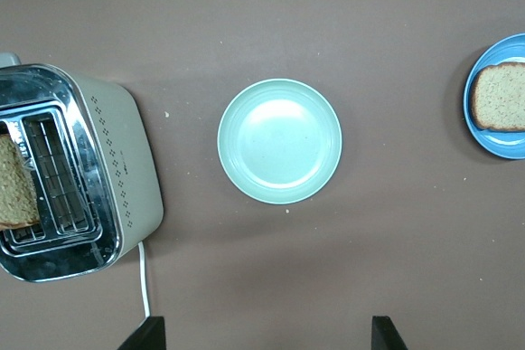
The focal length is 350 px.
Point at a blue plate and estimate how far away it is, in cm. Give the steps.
Position in the image: (522, 47)
Edges: (520, 33), (520, 158)
Apparent size = 158 - 33 = 125 px
Actual size ≈ 20.1 cm
Distance from the camera = focal length × actual size / apparent size = 350 × 20.1 / 125 = 56.3 cm
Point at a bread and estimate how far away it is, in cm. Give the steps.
Position in the image: (515, 92)
Edges: (515, 62), (515, 130)
Apparent size = 130 - 62 = 68 px
Actual size ≈ 10.8 cm
Distance from the camera = focal length × actual size / apparent size = 350 × 10.8 / 68 = 55.6 cm
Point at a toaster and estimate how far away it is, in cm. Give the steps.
Position in the image: (75, 127)
Edges: (81, 74), (81, 274)
Apparent size = 274 - 74 = 200 px
Actual size ≈ 24.2 cm
Distance from the camera = focal length × actual size / apparent size = 350 × 24.2 / 200 = 42.4 cm
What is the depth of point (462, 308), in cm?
64.9
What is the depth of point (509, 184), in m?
0.61
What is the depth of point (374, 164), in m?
0.60
